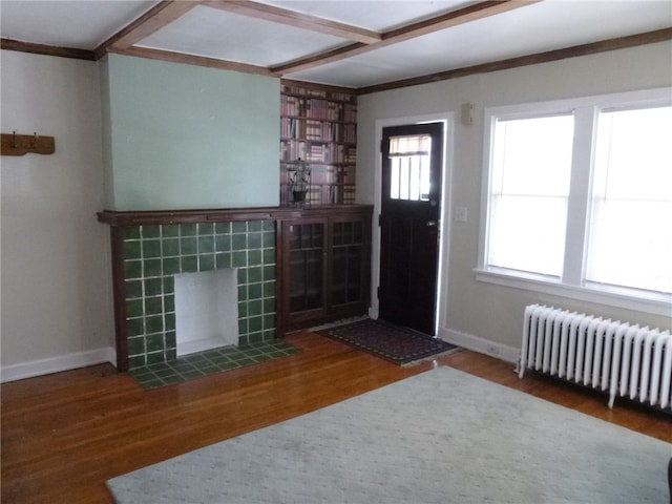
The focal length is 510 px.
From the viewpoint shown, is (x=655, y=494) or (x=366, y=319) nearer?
(x=655, y=494)

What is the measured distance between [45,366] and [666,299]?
4.28m

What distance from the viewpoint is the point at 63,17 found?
9.69 feet

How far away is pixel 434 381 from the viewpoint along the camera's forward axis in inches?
144

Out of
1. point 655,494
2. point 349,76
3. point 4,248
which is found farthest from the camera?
point 349,76

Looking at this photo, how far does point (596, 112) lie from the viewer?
345 centimetres

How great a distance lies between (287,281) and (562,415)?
2451mm

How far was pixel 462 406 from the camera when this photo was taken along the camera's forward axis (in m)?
3.27

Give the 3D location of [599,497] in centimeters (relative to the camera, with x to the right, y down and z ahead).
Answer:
(122, 114, 236)

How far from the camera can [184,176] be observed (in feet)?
13.1

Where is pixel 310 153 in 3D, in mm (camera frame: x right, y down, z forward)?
(-255, -974, 5035)

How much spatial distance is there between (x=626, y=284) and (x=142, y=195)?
3508 millimetres

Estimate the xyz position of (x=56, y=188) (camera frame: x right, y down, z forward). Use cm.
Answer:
(-202, -46, 366)

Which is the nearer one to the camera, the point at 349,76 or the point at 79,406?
the point at 79,406

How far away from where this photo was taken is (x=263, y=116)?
173 inches

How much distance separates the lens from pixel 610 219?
3.50m

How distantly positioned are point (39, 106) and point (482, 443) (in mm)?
3641

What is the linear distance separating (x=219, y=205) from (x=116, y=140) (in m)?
0.94

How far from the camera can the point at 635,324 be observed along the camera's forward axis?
10.8ft

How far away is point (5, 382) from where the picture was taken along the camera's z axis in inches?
141

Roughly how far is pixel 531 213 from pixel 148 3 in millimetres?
3000

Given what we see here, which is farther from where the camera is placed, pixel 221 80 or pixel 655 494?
pixel 221 80

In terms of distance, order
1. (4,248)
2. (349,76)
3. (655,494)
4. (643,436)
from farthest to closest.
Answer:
1. (349,76)
2. (4,248)
3. (643,436)
4. (655,494)
